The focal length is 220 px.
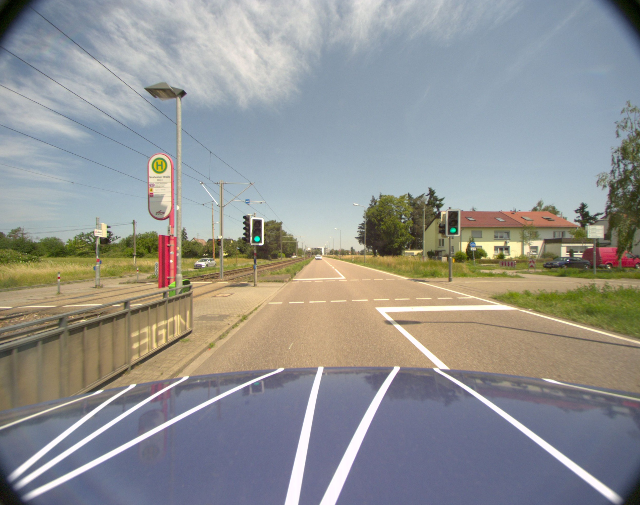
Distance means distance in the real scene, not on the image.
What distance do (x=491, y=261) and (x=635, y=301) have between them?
3362 cm

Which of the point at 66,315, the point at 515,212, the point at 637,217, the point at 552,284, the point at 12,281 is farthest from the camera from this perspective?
the point at 515,212

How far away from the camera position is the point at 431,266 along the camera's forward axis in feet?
58.2

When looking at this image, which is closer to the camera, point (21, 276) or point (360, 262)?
point (21, 276)

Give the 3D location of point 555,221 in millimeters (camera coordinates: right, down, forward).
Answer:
(44070, -6294, 42237)

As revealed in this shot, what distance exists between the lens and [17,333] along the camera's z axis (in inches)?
217

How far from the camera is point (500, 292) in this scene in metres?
9.23

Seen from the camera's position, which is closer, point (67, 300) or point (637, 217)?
point (67, 300)

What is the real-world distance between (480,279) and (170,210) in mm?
15762

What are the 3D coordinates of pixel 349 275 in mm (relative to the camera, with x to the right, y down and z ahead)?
(2200, 1605, 17641)

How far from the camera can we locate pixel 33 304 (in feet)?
27.4

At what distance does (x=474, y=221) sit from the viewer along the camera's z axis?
135 feet

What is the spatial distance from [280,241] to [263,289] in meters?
68.8

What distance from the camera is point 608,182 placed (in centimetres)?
1670

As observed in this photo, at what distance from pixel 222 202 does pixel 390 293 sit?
45.2 feet

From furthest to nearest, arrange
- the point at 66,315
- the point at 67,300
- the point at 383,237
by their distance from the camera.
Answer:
the point at 383,237, the point at 67,300, the point at 66,315

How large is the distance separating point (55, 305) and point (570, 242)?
196ft

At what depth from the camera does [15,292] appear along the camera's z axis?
1272 centimetres

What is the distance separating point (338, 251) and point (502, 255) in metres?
38.5

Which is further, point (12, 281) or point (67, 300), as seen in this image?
point (12, 281)

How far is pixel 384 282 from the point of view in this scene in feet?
42.3

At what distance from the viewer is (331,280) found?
14.7 meters

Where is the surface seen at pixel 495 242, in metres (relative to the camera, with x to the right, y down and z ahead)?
(31.10, -2.25, 40.08)
